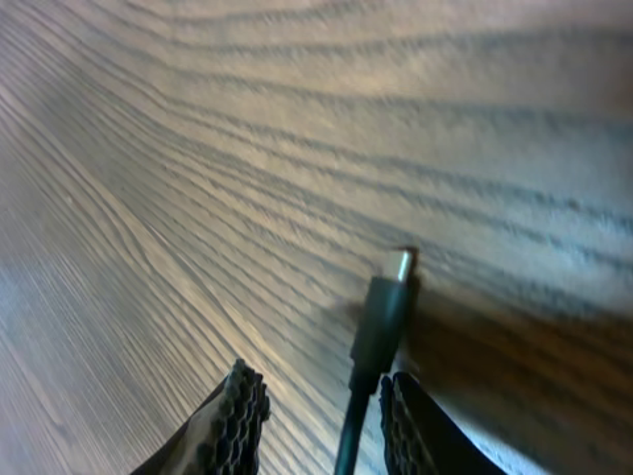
1. How far is pixel column 15, row 122 from me, looking through this camera? Roughly is fine.
approximately 252 mm
2. Pixel column 405, row 29 and pixel column 623, row 333: which of them is farther from the lens?
pixel column 405, row 29
3. How distant is pixel column 623, row 333 from pixel column 15, row 122? Roughly is fine.
approximately 303 mm
4. What's the distance to pixel column 381, row 327 from the camera position? Roughly is fine.
approximately 101 mm
